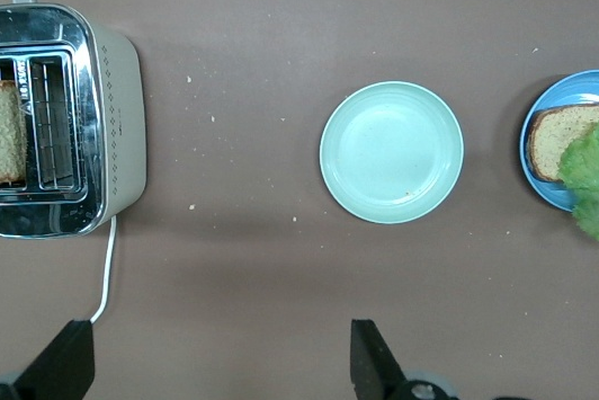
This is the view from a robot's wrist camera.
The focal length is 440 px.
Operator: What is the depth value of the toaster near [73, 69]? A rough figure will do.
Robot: 45 centimeters
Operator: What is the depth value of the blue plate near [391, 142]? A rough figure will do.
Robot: 62 centimeters
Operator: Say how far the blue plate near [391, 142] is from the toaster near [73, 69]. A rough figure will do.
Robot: 42 centimeters
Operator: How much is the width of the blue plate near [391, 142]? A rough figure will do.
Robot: 20 centimeters
